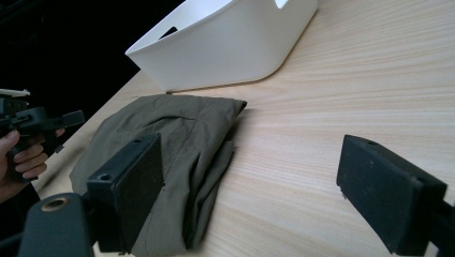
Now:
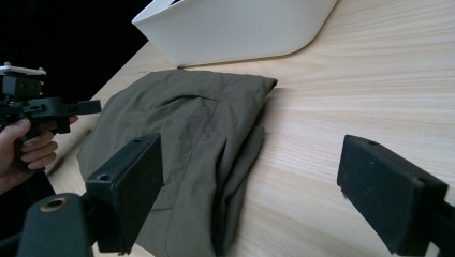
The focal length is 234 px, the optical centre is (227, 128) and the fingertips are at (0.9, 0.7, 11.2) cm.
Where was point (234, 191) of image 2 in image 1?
[206, 195]
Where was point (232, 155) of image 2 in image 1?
[204, 166]
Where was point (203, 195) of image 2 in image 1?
[178, 199]
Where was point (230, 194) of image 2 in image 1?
[202, 198]
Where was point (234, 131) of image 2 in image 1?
[206, 145]
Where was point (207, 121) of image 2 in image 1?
[185, 137]
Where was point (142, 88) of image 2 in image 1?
[132, 111]
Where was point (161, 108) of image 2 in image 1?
[147, 128]
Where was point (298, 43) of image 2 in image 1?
[268, 70]
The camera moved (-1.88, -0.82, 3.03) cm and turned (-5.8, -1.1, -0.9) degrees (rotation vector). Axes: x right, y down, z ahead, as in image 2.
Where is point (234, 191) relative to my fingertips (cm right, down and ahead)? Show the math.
Same point in image 1: (206, 195)
Lens distortion: small
Without the rotation = (206, 195) rotated by (5.8, 1.1, 0.9) degrees = (210, 170)
Parallax in x = 210 - 234 = -24 px
Pixels from centre = 210 - 227 = -17 px
Depth = (focal length * move right - pixels from centre * move ahead) / parallax = (234 * (-1.88) - (-17) * 3.03) / (-24) = (-439.92 - (-51.51)) / (-24) = -388.41 / (-24) = 16.2 cm
Right of the camera = (x - centre x) * depth / focal length = (234 - 227) * 16.2 / 234 = 0.5 cm
Down from the camera = (y - centre y) * depth / focal length = (191 - 128) * 16.2 / 234 = 4.4 cm
Offset = (right, down, depth) - fingertips = (0.5, 4.4, 16.2) - (0.9, 0.7, 11.2) = (-0.4, 3.7, 5.0) cm
Is that point where the fingertips would close? no
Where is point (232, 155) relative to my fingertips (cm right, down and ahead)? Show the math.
Same point in image 1: (204, 166)
Lens distortion: small
Without the rotation = (204, 166) rotated by (5.8, 1.1, 0.9) degrees = (208, 142)
Parallax in x = 208 - 232 = -24 px
Pixels from centre = 208 - 227 = -19 px
Depth = (focal length * move right - pixels from centre * move ahead) / parallax = (234 * (-1.88) - (-19) * 3.03) / (-24) = (-439.92 - (-57.57)) / (-24) = -382.35 / (-24) = 15.9 cm
Right of the camera = (x - centre x) * depth / focal length = (232 - 227) * 15.9 / 234 = 0.3 cm
Down from the camera = (y - centre y) * depth / focal length = (155 - 128) * 15.9 / 234 = 1.8 cm
Offset = (right, down, depth) - fingertips = (0.3, 1.8, 15.9) - (0.9, 0.7, 11.2) = (-0.6, 1.1, 4.7) cm
Is that point where the fingertips would close? no
